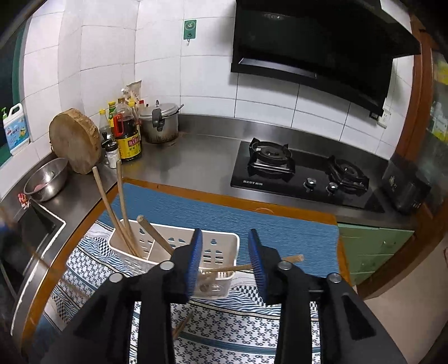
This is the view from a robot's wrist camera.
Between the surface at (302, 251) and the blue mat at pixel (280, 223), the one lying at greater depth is the blue mat at pixel (280, 223).
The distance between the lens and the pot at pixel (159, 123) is 672 mm.
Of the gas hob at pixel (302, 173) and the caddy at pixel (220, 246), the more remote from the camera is the gas hob.
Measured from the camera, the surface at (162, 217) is 436 mm away.
